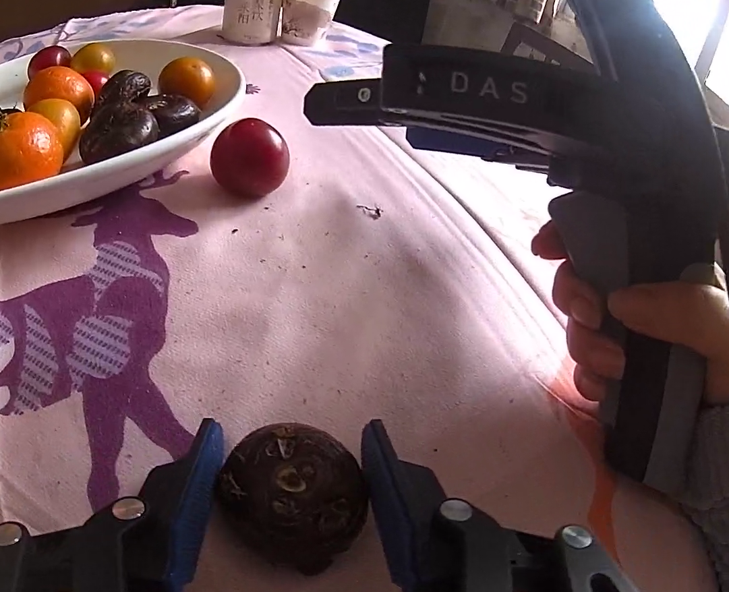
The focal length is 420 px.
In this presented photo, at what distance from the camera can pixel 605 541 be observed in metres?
0.12

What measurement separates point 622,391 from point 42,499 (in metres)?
0.20

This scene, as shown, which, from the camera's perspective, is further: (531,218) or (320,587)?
(531,218)

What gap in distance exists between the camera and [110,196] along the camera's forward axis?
0.17 meters

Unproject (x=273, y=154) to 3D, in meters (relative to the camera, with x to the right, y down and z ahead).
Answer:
(-0.042, -0.069, 0.189)

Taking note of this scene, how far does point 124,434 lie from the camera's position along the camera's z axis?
108mm

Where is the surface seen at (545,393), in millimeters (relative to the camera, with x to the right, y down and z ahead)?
(80, 40, 166)

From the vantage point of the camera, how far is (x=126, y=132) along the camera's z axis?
162 millimetres

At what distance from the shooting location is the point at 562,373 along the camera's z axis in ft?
0.58

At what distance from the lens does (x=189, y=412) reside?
0.12 meters

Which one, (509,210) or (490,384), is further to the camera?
(509,210)

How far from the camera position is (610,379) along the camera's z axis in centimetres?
13.8

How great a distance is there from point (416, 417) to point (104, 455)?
10.6 centimetres

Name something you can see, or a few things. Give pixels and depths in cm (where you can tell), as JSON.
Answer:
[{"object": "dark brown water chestnut", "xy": [295, 495]}, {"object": "white oval bowl", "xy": [188, 140], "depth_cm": 16.8}, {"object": "red plum", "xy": [249, 157], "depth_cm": 18.4}]

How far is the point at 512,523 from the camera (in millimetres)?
122

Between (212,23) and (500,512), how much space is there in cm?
58.9

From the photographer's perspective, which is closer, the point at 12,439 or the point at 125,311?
the point at 12,439

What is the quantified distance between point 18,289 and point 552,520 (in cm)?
23.0
